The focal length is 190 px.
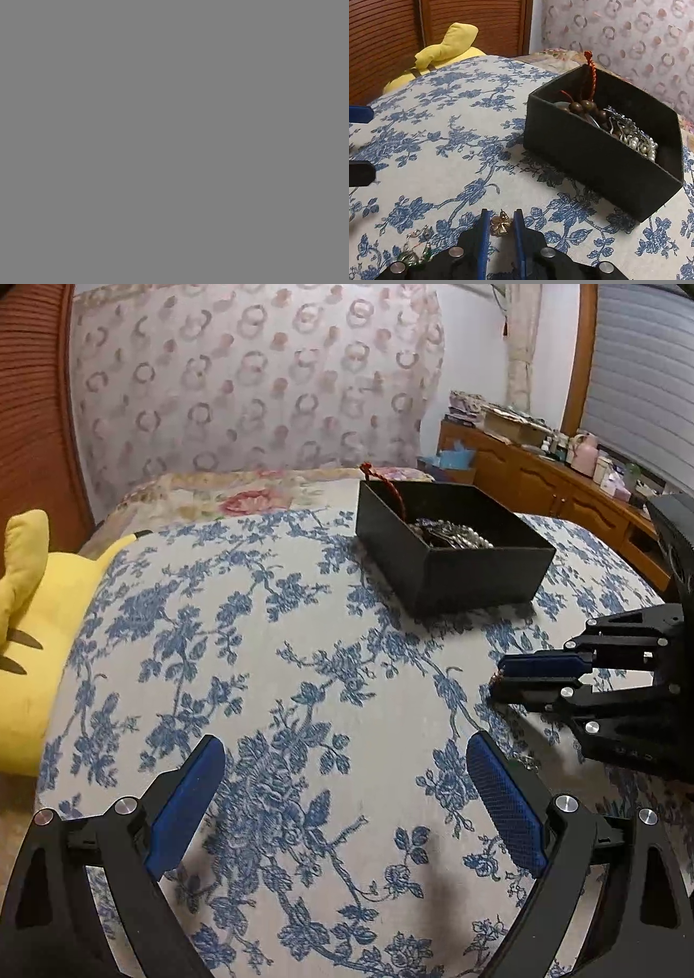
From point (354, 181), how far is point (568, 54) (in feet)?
4.519

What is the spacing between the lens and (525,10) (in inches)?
42.31

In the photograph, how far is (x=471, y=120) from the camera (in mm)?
203

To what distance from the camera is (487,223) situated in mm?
98

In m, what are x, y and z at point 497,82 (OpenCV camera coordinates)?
(-0.034, -0.089, 0.280)

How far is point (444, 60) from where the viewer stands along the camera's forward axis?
555 mm

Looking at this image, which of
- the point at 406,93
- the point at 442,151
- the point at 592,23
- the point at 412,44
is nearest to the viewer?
the point at 442,151

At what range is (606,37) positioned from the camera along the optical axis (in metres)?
1.620

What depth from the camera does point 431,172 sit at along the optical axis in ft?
0.483

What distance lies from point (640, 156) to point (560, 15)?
2.216 m

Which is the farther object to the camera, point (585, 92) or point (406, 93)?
point (406, 93)

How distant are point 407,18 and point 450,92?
67.1 centimetres

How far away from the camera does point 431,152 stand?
0.164 m

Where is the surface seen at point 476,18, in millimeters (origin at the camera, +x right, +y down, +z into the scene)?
(-212, -653, 837)

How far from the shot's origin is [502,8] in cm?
93.6

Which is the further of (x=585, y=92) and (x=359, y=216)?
(x=585, y=92)

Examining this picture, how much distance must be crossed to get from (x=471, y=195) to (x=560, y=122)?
3.30 inches

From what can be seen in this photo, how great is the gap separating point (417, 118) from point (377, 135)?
0.055 metres

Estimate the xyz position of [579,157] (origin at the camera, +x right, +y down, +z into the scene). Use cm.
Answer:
(4.3, 1.2, 13.8)

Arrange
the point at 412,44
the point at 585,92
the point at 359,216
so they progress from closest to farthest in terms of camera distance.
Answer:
the point at 359,216 → the point at 585,92 → the point at 412,44

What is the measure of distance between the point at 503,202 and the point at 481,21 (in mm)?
1033

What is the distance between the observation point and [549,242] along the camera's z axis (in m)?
0.113

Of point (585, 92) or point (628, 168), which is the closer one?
point (628, 168)
